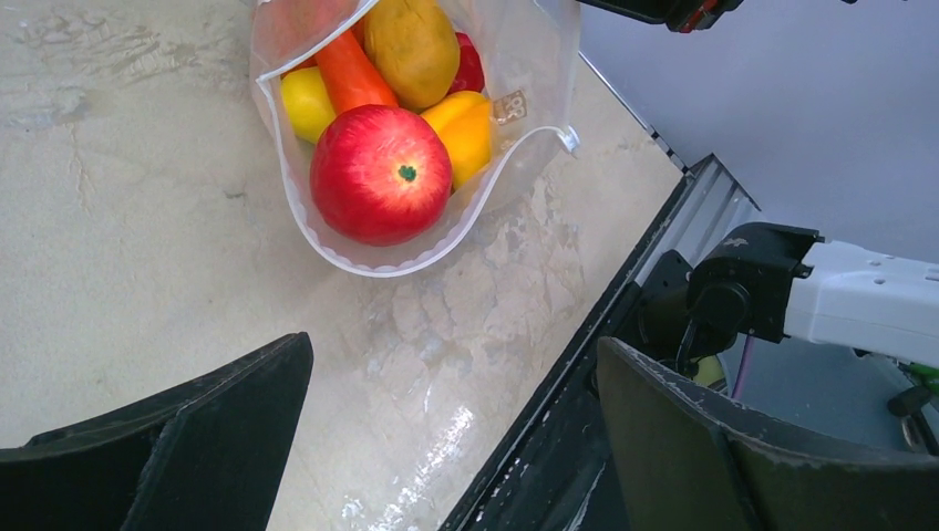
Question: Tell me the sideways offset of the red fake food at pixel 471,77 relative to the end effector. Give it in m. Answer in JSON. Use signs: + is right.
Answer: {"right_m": 0.004}

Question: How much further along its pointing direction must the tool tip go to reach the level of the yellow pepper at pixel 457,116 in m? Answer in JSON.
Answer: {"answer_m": 0.213}

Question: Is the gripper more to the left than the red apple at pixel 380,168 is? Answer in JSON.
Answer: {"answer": false}

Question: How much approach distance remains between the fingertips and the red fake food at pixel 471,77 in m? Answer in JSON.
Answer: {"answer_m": 0.249}

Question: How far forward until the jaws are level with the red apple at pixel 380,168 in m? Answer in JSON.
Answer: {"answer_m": 0.116}

